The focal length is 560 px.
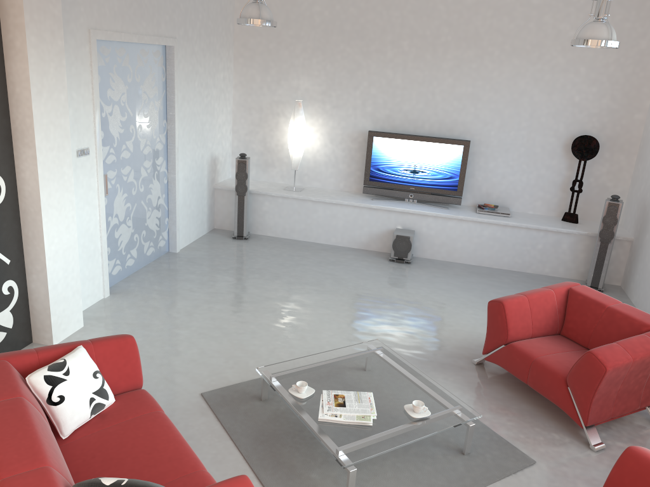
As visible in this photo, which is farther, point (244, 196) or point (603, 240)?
point (244, 196)

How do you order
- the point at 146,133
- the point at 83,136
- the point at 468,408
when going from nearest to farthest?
the point at 468,408
the point at 83,136
the point at 146,133

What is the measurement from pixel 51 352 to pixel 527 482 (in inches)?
119

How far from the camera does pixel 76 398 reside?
3143 millimetres

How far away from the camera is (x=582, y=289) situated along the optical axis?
189 inches

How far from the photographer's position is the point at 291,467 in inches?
139

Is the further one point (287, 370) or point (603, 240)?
point (603, 240)

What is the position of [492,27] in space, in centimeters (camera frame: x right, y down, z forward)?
(212, -274, 714)

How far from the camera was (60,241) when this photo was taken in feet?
15.2

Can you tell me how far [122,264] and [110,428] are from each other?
3199 millimetres

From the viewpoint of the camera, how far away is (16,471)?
2331 millimetres

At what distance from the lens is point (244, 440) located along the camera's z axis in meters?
3.73

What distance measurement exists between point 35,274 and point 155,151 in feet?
7.72

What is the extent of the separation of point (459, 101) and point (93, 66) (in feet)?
15.0

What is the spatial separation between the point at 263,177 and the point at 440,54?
10.0ft

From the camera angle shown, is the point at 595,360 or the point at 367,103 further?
the point at 367,103

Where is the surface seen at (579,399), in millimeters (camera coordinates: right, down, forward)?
(1782, 1090, 3937)

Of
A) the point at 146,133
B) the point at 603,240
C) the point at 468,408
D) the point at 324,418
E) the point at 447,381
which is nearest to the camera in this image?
the point at 324,418

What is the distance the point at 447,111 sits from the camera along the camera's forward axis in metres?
7.55

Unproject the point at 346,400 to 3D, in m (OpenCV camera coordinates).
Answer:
(0.14, 1.03, 3.70)

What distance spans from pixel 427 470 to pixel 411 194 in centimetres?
470

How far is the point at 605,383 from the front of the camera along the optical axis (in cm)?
383

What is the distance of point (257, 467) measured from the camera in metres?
3.50
